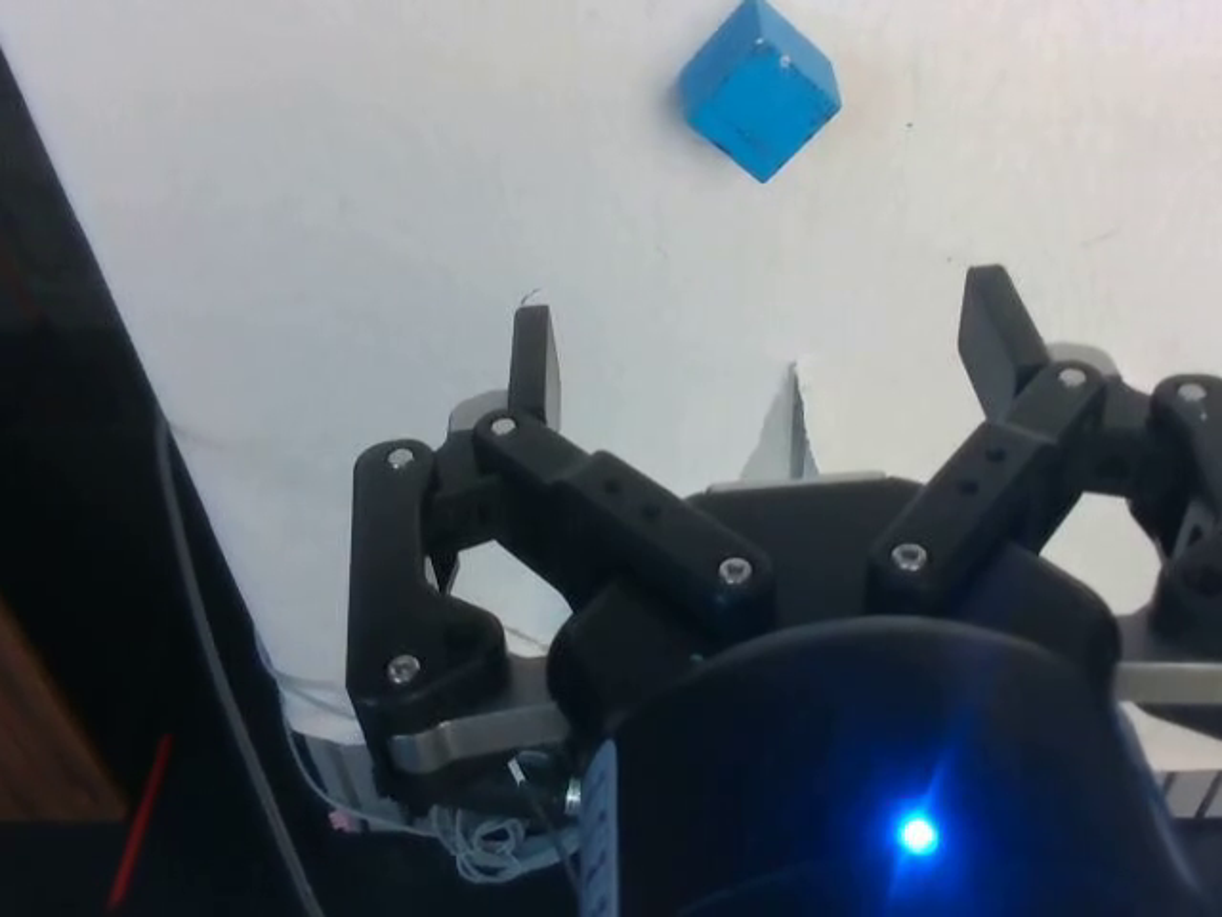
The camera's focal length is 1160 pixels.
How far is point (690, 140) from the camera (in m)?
0.570
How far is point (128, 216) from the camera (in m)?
0.608
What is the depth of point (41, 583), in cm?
132.7
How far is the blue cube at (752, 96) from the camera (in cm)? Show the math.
Real span ≈ 6.3 cm
Edge pixels: (711, 141), (806, 39)
Span in pixels = √((806 - 711)² + (141 - 39)²) = 139 px
Distance from the camera = focal length × real span / span in pixels = 1160 × 6.3 / 139 = 52.6 cm
